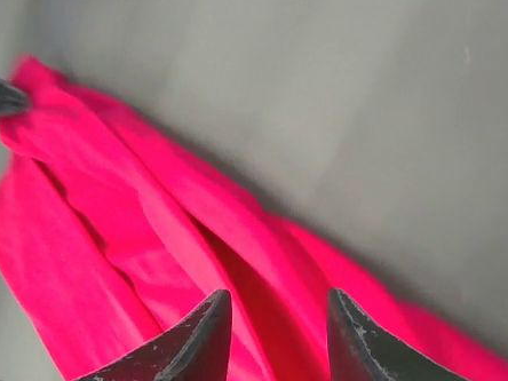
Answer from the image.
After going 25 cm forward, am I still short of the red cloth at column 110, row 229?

nope

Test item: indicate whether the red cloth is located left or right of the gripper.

left

